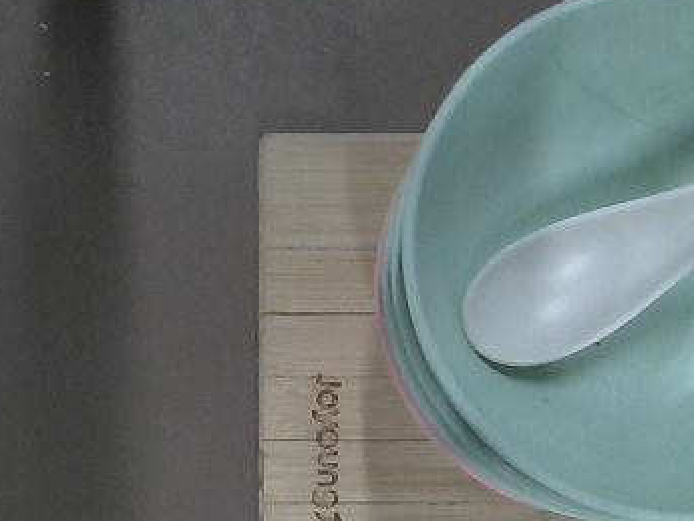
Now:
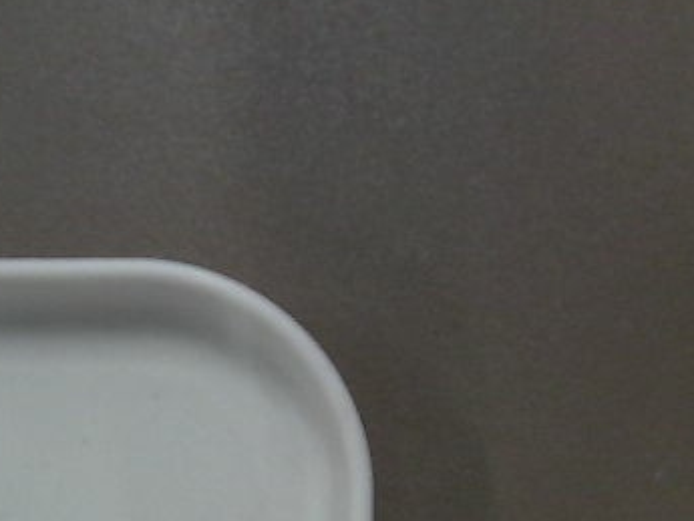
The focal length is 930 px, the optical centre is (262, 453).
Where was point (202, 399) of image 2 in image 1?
out of view
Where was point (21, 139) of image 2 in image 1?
out of view
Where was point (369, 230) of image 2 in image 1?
out of view
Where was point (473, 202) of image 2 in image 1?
out of view
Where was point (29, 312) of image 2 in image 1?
out of view
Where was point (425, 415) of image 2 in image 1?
out of view
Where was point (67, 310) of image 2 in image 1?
out of view
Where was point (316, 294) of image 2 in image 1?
out of view
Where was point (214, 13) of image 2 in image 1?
out of view
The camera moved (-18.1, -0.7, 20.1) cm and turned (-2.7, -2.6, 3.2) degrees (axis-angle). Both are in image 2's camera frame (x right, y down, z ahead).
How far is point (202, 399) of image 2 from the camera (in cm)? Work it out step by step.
In image 1: out of view, so can't triangulate
Depth ≈ 14.7 cm
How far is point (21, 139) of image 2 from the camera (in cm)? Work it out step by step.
In image 1: out of view, so can't triangulate
Depth ≈ 14.7 cm
